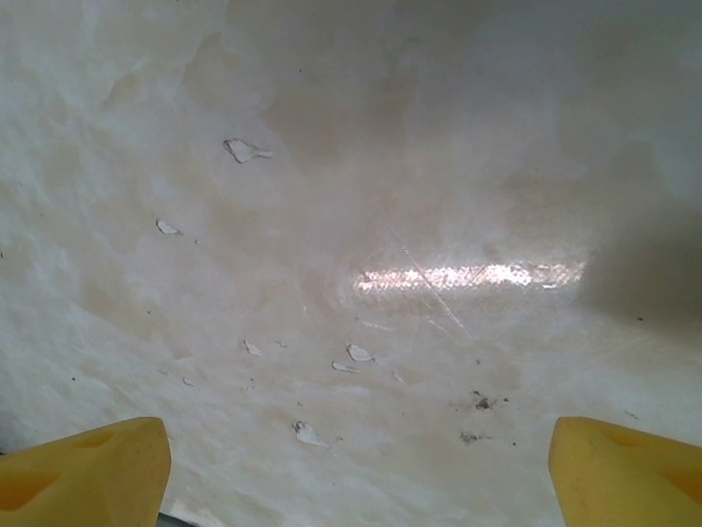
depth reading for the spot at (117, 503) (metres): 0.076
the spot at (55, 483)/the spot at (108, 345) closer to camera: spot at (55, 483)
camera-to-spot at (84, 234) distance (metres): 0.197
deeper object, the spot at (188, 228) vs the spot at (194, 436): spot at (194, 436)
lens-to-spot at (119, 155) distance (metres): 0.163
